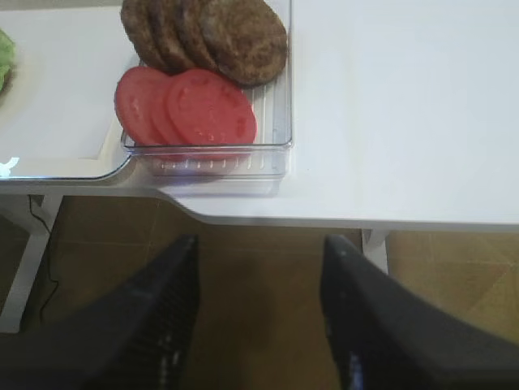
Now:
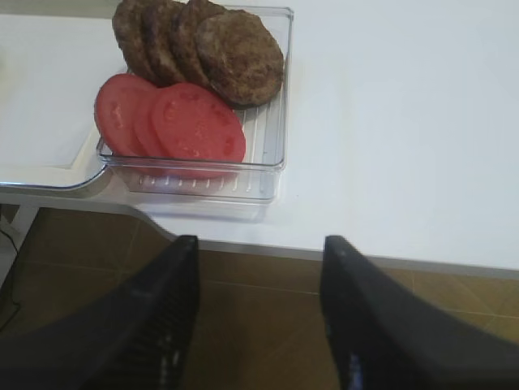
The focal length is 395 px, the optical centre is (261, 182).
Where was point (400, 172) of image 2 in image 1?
[405, 138]
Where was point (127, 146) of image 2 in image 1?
[148, 136]
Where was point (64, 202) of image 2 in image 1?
[95, 190]
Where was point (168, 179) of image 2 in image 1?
[187, 163]
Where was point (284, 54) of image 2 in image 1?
[286, 28]
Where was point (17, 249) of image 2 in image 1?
[49, 230]
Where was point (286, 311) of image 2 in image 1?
[308, 272]
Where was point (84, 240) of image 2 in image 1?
[111, 218]
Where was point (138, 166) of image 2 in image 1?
[159, 153]
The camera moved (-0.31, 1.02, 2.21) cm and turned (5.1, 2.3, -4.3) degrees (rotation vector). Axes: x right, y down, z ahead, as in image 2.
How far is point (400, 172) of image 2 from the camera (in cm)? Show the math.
Same point in image 1: (405, 138)
Lens distortion: small
With the camera's turn undone = (405, 138) rotated by (-5.1, -2.3, 4.3) degrees = (388, 184)
Disparity in x = 388 - 400 = -12 px
Pixels from centre = 388 - 261 = 127 px
Depth = (focal length × move right - pixels from centre × move ahead) / disparity = (395 × (-0.31) - 127 × 2.21) / (-12) = (-122.45 - 280.67) / (-12) = -403.12 / (-12) = 33.6 cm
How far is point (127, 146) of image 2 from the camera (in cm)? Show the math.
Same point in image 1: (148, 136)
Lens distortion: small
With the camera's turn undone = (148, 136) rotated by (-5.1, -2.3, 4.3) degrees = (134, 162)
Disparity in y = 162 - 146 = 16 px
Pixels from centre = 162 - 182 = -20 px
Depth = (focal length × move down - pixels from centre × move ahead) / disparity = (395 × 1.02 - (-20) × 2.21) / 16 = (402.9 - (-44.2)) / 16 = 447.1 / 16 = 27.9 cm
